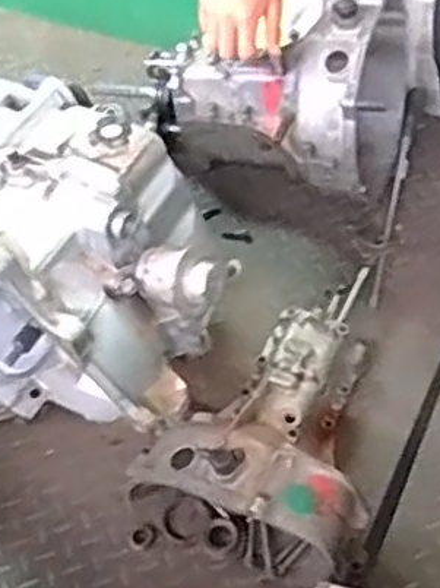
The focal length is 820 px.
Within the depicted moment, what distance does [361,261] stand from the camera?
3.664 ft

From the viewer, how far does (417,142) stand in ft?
4.198

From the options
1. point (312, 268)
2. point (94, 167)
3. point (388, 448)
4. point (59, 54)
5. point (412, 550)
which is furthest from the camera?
point (59, 54)

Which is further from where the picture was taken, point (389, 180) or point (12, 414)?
point (389, 180)

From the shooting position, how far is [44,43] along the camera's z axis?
4.929 ft

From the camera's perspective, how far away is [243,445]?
87.7 cm

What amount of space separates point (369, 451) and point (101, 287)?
43.9 centimetres

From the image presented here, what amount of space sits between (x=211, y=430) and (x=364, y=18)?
555 millimetres

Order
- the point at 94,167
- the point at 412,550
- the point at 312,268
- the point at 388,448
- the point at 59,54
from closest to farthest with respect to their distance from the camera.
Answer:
the point at 94,167, the point at 412,550, the point at 388,448, the point at 312,268, the point at 59,54

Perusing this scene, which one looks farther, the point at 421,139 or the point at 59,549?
the point at 421,139

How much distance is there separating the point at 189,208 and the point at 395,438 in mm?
389

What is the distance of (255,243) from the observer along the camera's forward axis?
1234 millimetres

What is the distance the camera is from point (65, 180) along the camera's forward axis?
0.815 metres

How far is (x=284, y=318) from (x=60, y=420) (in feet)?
1.058

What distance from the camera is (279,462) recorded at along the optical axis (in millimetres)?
850

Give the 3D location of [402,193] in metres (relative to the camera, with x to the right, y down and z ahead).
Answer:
(0.273, -0.149, 1.220)

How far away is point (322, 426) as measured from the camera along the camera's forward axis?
0.987 m

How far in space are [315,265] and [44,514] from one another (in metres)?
0.501

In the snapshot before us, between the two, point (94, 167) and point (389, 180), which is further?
point (389, 180)

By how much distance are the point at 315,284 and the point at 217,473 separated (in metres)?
0.376

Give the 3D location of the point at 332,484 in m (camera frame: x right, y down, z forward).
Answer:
(0.118, 0.199, 0.843)

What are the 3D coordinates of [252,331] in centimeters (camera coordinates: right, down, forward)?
(4.4, 5.1, 111.6)

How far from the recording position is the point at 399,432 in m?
1.025
